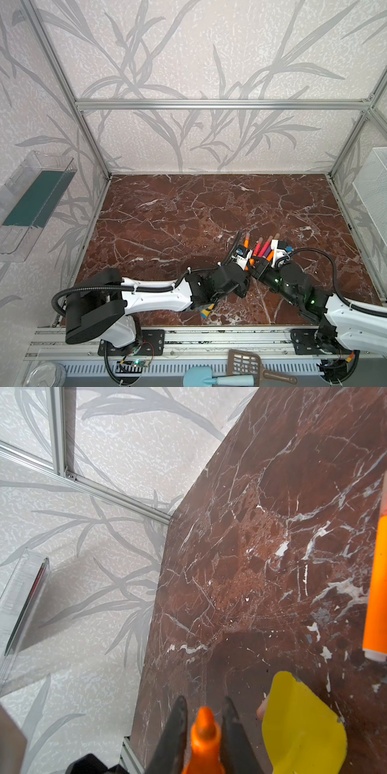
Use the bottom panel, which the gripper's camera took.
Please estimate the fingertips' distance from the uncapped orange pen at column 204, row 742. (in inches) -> 0.7 in.
